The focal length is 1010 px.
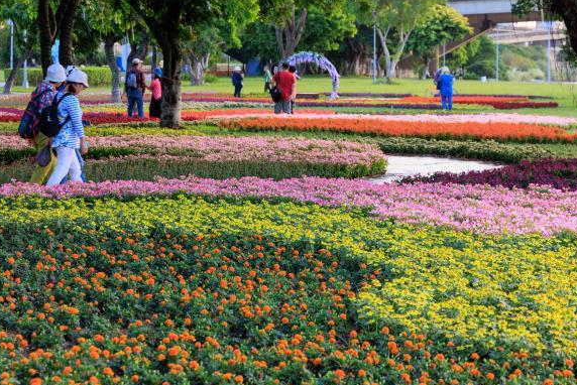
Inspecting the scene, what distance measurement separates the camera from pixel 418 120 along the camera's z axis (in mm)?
24571

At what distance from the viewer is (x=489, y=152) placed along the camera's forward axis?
17015 mm

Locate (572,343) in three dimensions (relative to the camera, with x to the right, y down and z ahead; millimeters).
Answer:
(1535, 815, 5450)

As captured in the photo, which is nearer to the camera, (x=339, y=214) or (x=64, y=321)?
(x=64, y=321)

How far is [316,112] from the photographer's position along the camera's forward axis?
2908 cm

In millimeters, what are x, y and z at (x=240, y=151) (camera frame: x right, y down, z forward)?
(-709, -605, 14921)

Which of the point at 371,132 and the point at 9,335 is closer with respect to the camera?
the point at 9,335

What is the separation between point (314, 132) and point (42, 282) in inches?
565

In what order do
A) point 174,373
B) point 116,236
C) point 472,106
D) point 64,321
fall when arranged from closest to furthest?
point 174,373, point 64,321, point 116,236, point 472,106

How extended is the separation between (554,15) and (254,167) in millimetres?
4196

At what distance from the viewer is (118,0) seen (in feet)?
63.0

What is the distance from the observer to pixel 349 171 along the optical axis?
1379cm

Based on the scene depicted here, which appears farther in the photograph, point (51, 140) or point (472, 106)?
point (472, 106)

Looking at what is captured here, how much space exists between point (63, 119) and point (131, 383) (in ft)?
19.5

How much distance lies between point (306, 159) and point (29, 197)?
533cm

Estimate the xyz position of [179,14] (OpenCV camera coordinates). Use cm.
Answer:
(-220, -357, 2020)

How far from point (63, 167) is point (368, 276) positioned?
15.3 ft

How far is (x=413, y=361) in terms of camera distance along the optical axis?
17.3 ft

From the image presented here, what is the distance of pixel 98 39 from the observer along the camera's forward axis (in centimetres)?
2724

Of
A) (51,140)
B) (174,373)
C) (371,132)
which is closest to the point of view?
(174,373)

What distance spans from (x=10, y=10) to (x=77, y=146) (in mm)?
29525

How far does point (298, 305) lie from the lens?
621 centimetres

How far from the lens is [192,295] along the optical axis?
6.37m
